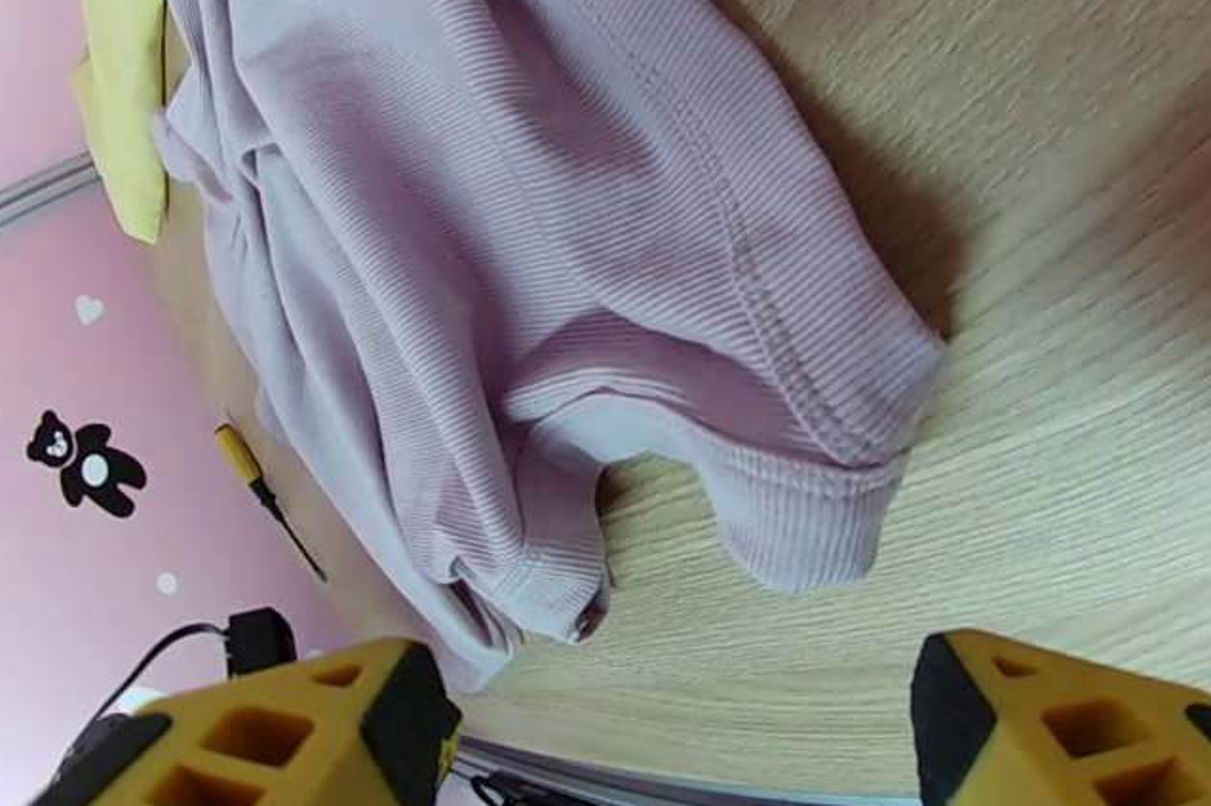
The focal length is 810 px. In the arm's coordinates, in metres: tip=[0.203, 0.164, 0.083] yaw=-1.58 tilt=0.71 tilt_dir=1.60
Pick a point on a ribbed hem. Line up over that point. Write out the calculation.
Ribbed hem: at (805, 518)
Going straight down, the gripper lands at: (920, 439)
Error right in the image: about -0.012 m
Error up in the image: about -0.014 m
Image right, in the arm's axes = (cos(yaw), sin(yaw)) = (cos(-1.58), sin(-1.58)) = (-0.009, -1.000)
Image up, in the arm's axes = (-sin(yaw), cos(yaw)) = (1.000, -0.009)
Move = error right * image right + error up * image up = -0.012 * (-0.009, -1.000) + (-0.014) * (1.000, -0.009) = (-0.014, 0.012) m
Target = tip + move = (0.203, 0.164) + (-0.014, 0.012) = (0.189, 0.176) m
Length of the move = sqrt((-0.014)^2 + 0.012^2) = 0.018 m
Lined up already (within 0.02 m)? 0.018 < 0.02, so yes
